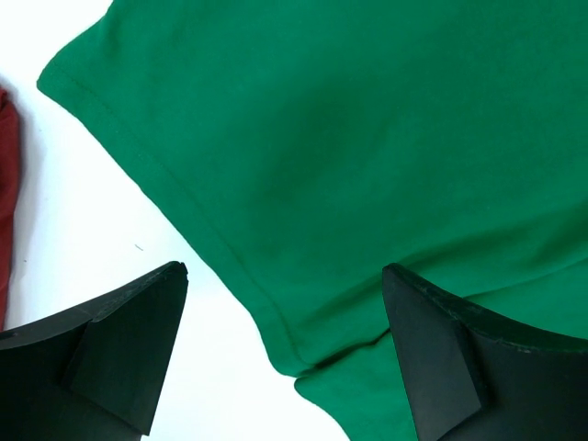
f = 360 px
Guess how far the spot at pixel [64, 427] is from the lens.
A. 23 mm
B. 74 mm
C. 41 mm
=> B
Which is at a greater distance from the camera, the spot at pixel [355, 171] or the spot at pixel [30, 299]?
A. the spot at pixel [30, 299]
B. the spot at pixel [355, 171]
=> A
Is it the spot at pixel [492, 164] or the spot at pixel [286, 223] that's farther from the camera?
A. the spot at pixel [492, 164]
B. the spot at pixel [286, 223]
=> B
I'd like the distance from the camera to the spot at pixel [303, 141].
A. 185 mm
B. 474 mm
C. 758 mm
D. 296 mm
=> A
